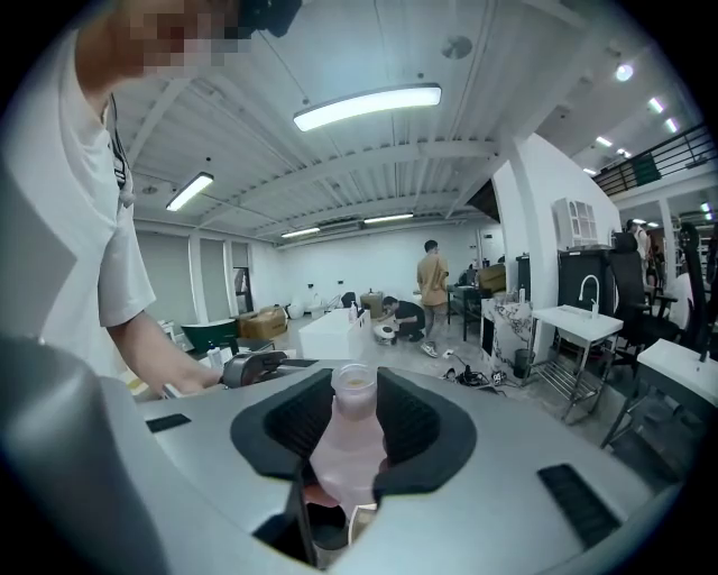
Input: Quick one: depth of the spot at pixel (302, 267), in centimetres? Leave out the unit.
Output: 570.4
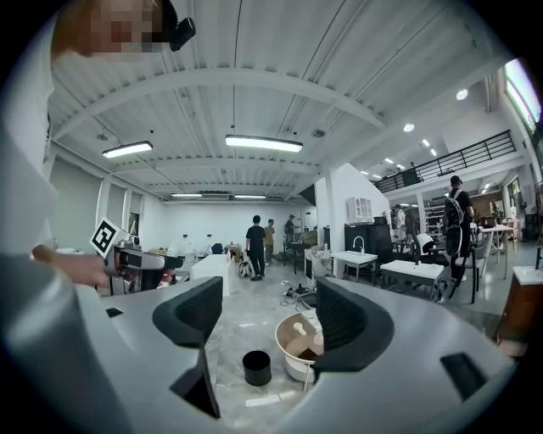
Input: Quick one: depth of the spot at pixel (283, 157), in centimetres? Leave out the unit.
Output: 281.3
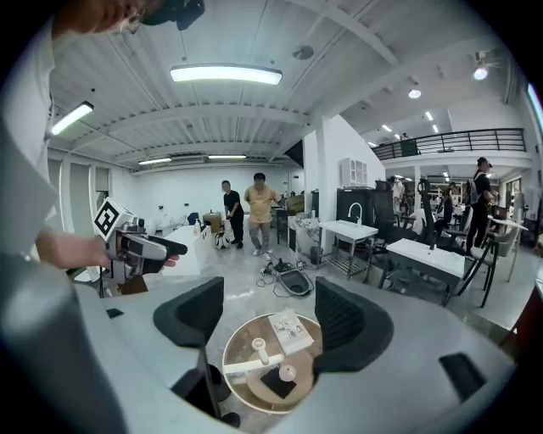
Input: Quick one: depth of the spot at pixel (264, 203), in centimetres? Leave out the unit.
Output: 231.6
